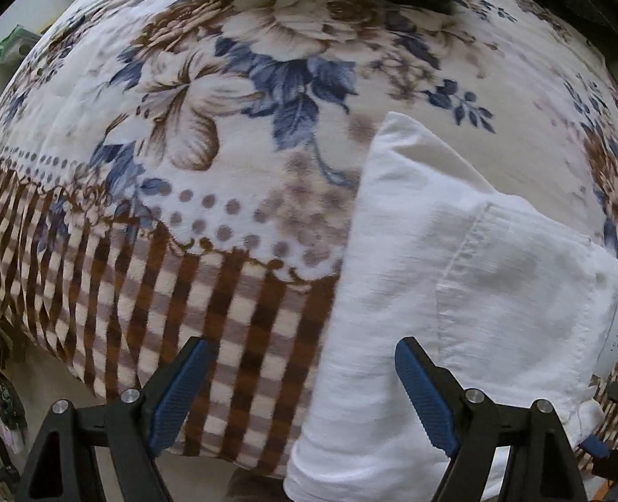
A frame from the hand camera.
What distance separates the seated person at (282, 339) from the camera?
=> I don't see the seated person anywhere in the frame.
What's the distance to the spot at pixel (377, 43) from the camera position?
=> Approx. 0.195 meters
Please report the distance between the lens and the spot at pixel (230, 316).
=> Approx. 0.163 meters
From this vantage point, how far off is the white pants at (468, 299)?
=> Approx. 0.132 meters
